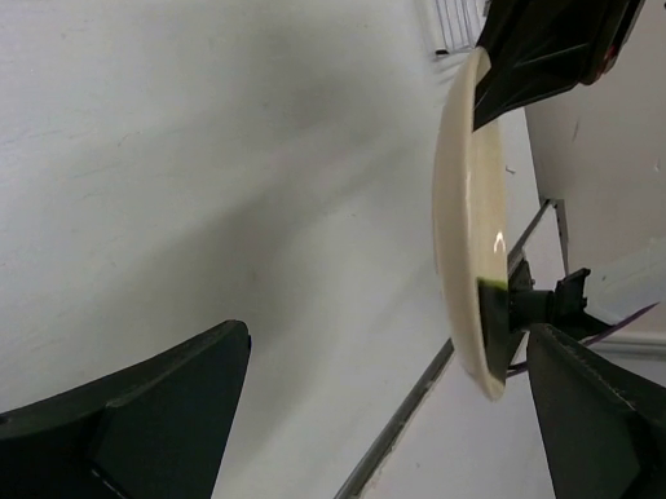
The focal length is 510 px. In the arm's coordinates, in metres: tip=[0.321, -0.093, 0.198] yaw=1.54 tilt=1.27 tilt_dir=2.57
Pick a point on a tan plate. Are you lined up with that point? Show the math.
Tan plate: pixel (463, 220)
Where the gripper would land, going straight down: (69, 325)
Error right in the picture ≈ 0.039 m
Error up in the picture ≈ 0.038 m
Picture right, in the arm's axes = (cos(yaw), sin(yaw)) = (cos(1.54), sin(1.54)) = (0.031, 1.000)
Picture up, in the arm's axes = (-sin(yaw), cos(yaw)) = (-1.000, 0.031)
Move = error right × picture right + error up × picture up = 0.039 × (0.031, 1.000) + 0.038 × (-1.000, 0.031) = (-0.037, 0.040) m
Target = tip + move = (0.321, -0.093) + (-0.037, 0.040) = (0.284, -0.053) m
Length of the move = √((-0.037)² + 0.040²) = 0.054 m
Lined up (within 0.02 m)? 0.054 ≥ 0.02, so no
